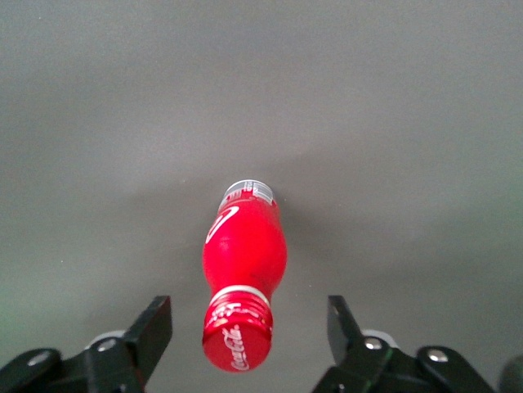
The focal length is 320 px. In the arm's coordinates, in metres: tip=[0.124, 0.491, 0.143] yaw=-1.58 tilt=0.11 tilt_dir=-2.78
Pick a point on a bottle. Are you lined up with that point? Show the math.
Bottle: pixel (243, 249)
Spot straight below the gripper: (245, 305)
Offset right in the picture: about 0.000 m
Offset up in the picture: about 0.021 m
Picture right, in the arm's axes = (cos(yaw), sin(yaw)) = (cos(-1.58), sin(-1.58)) = (-0.009, -1.000)
Picture up, in the arm's axes = (-sin(yaw), cos(yaw)) = (1.000, -0.009)
Move = offset right * picture right + offset up * picture up = 0.000 * (-0.009, -1.000) + 0.021 * (1.000, -0.009) = (0.021, 0.000) m
Target = tip + move = (0.124, 0.491) + (0.021, 0.000) = (0.145, 0.491) m
Distance to move = sqrt(0.021^2 + 0.000^2) = 0.021 m
Lined up (within 0.02 m)? 0.021 >= 0.02, so no
